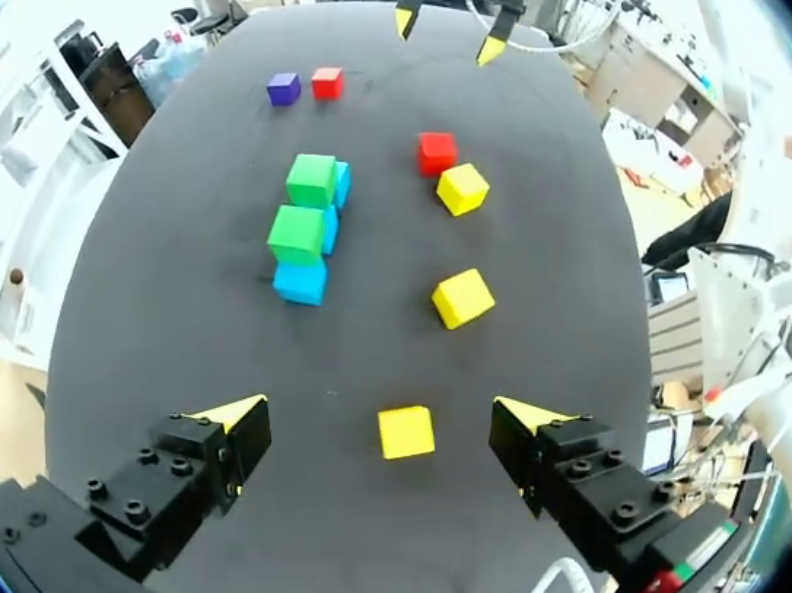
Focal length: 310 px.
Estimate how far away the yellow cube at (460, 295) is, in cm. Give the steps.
True size ≈ 3.3 cm
Edge pixels: (451, 276), (472, 318)
Apparent size = √((472 - 451)² + (318 - 276)²) = 47 px
Distance = focal length · true size / apparent size = 310 · 3.3 / 47 = 21.8 cm
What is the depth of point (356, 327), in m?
0.233
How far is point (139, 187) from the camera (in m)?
0.281
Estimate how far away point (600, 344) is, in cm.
22.6
